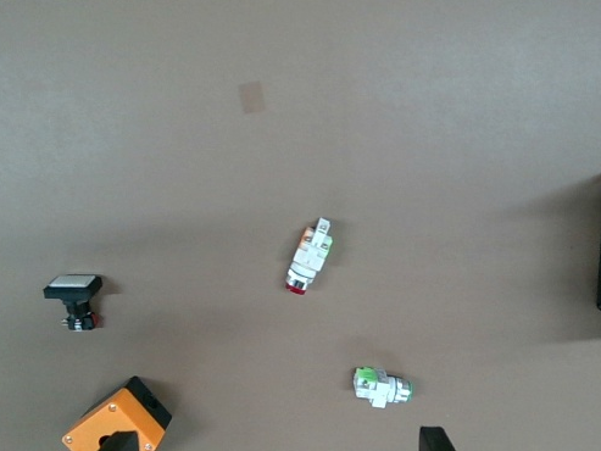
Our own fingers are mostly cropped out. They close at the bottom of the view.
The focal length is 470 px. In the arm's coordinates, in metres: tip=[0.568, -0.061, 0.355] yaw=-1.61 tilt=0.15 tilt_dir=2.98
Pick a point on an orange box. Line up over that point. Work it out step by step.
Orange box: pixel (117, 418)
Where the gripper would land: (307, 246)
Gap right in the picture: about -0.205 m
Gap up in the picture: about -0.175 m
Picture right, in the arm's axes = (cos(yaw), sin(yaw)) = (cos(-1.61), sin(-1.61)) = (-0.039, -0.999)
Picture up, in the arm's axes = (-sin(yaw), cos(yaw)) = (0.999, -0.039)
Move = gap right * picture right + gap up * picture up = -0.205 * (-0.039, -0.999) + (-0.175) * (0.999, -0.039) = (-0.167, 0.212) m
Goal = tip + move = (0.568, -0.061) + (-0.167, 0.212) = (0.401, 0.151) m
Distance to move = sqrt((-0.167)^2 + 0.212^2) = 0.270 m
Lined up before the move (within 0.02 m)? 0.270 >= 0.02, so no
